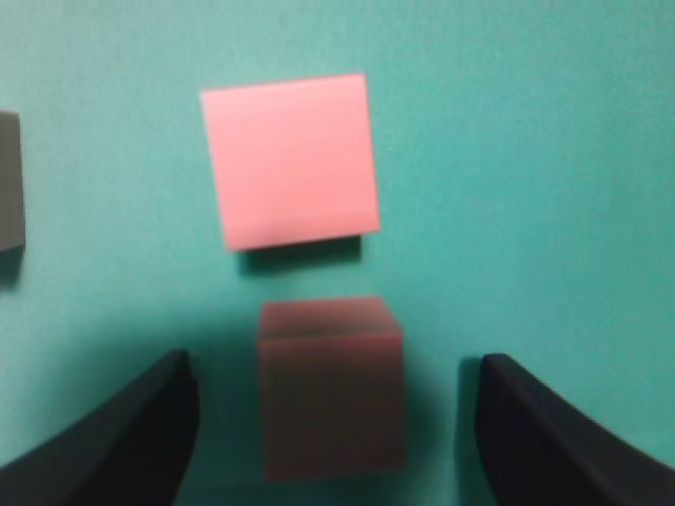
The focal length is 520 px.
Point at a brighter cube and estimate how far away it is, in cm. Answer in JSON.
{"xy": [290, 160], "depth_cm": 9.6}
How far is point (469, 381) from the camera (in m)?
0.138
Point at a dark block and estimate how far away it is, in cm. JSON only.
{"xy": [8, 194], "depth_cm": 11.4}
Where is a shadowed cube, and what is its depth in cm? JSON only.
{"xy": [332, 385], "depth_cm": 10.3}
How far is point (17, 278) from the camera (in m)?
0.124
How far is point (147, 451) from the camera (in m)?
0.090
